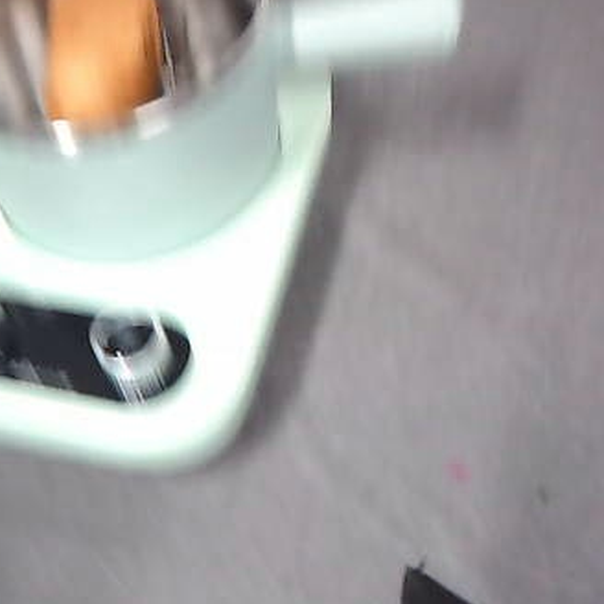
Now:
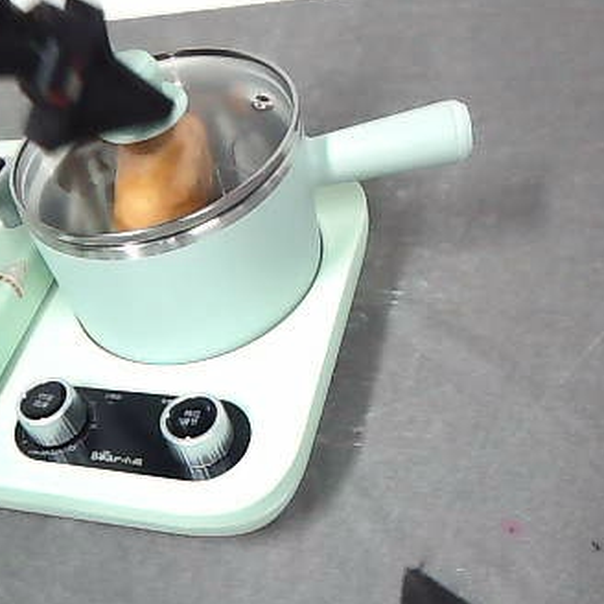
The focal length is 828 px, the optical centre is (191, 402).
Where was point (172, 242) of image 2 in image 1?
[117, 142]
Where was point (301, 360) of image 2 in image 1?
[250, 278]
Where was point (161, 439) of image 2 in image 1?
[90, 354]
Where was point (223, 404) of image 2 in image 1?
[161, 317]
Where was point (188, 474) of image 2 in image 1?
[121, 398]
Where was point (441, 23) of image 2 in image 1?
out of view
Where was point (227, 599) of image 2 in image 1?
[158, 534]
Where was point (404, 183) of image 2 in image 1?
[369, 64]
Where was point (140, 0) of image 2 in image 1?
out of view
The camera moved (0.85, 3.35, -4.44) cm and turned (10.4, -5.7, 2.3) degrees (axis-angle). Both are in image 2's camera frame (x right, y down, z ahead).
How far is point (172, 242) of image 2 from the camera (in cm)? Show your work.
Same point in image 1: (117, 142)
Lens distortion: small
Corrected for the turn = (117, 142) rotated by (-10.4, 5.7, -2.3) degrees = (194, 302)
Disparity in y = 302 - 242 = 60 px
Pixels from centre = 302 - 402 = -100 px
Depth = (focal length * move down - pixels from centre * move ahead) / disparity = (828 * 3.35 - (-100) * (-4.44)) / 60 = (2773.8 - 444) / 60 = 2329.8 / 60 = 38.8 cm
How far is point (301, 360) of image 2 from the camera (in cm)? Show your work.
Same point in image 1: (250, 278)
Lens distortion: small
Corrected for the turn = (250, 278) rotated by (-10.4, 5.7, -2.3) degrees = (331, 425)
Disparity in y = 425 - 360 = 65 px
Pixels from centre = 425 - 402 = 23 px
Depth = (focal length * move down - pixels from centre * move ahead) / disparity = (828 * 3.35 - 23 * (-4.44)) / 65 = (2773.8 - (-102.12)) / 65 = 2875.92 / 65 = 44.2 cm
